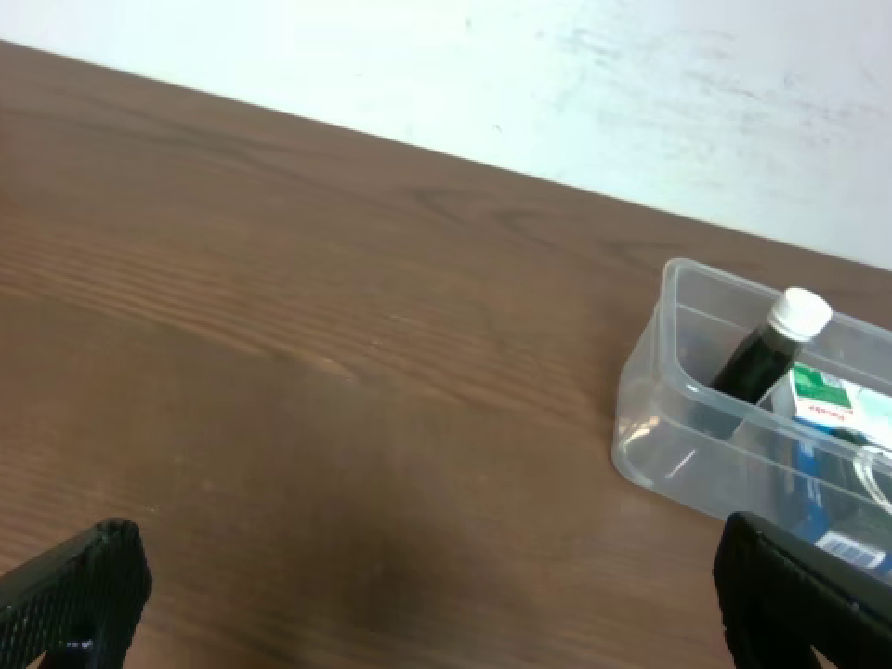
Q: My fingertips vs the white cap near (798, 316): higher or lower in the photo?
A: lower
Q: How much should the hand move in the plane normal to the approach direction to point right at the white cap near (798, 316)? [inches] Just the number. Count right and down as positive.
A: (9.1, 3.0)
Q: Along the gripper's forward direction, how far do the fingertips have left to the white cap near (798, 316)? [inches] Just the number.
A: 10.2
